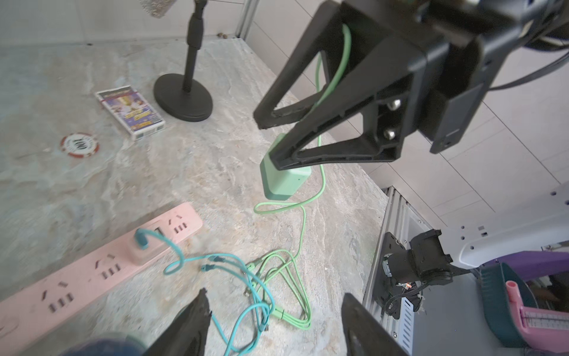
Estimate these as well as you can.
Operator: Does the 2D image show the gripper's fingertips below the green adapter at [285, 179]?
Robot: Yes.
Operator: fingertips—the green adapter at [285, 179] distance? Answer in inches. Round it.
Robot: From the fingertips, the distance to the green adapter at [285, 179] comes to 3 inches.
